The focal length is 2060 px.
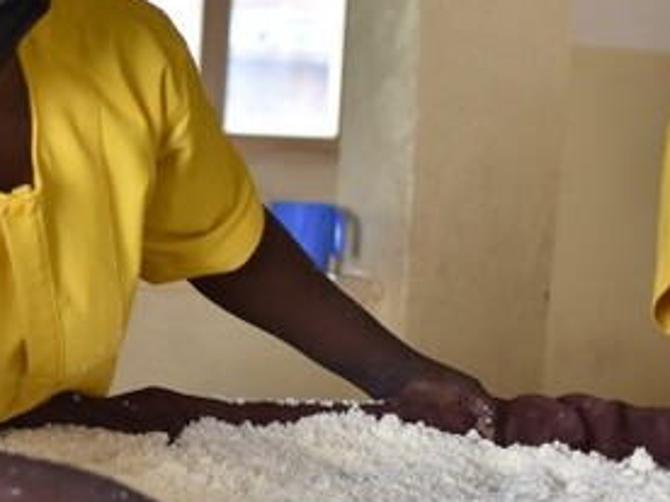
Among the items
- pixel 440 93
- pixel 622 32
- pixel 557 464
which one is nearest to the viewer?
pixel 557 464

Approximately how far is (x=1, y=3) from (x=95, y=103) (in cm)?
26

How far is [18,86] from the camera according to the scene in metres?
2.14

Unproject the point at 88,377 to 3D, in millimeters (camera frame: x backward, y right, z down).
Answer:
(-2324, -279, 143)

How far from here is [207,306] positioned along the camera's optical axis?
4.46 metres

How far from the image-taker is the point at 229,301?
2.56 metres

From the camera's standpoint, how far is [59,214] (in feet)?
6.97

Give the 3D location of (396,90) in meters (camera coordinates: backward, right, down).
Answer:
(-4.33, 0.13, -0.34)

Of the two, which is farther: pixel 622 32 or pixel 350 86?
pixel 622 32

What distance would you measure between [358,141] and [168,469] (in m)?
2.38

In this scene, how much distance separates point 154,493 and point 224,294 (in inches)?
22.3

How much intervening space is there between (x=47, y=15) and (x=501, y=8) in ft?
7.45

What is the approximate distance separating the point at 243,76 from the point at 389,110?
3.71 metres

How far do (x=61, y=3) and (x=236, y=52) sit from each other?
581cm

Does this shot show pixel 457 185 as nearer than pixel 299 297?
No

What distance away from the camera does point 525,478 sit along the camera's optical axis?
2247 millimetres

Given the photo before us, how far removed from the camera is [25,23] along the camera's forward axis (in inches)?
79.2

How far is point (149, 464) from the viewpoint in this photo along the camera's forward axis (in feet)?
7.12

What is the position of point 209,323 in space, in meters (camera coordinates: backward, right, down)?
(-4.47, -0.27, 0.16)

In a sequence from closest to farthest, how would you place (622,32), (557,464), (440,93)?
1. (557,464)
2. (440,93)
3. (622,32)

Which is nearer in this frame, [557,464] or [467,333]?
[557,464]

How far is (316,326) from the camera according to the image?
8.35ft

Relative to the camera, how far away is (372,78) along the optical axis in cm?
441
